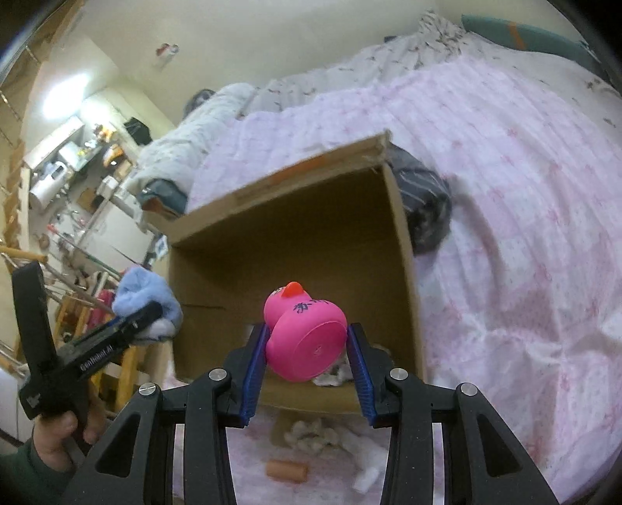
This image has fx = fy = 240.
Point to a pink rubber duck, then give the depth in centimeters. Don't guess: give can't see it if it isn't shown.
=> (305,338), 10.3 cm
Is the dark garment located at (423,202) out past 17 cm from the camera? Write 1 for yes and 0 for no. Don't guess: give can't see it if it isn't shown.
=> 1
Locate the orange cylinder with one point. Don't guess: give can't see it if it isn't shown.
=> (287,470)
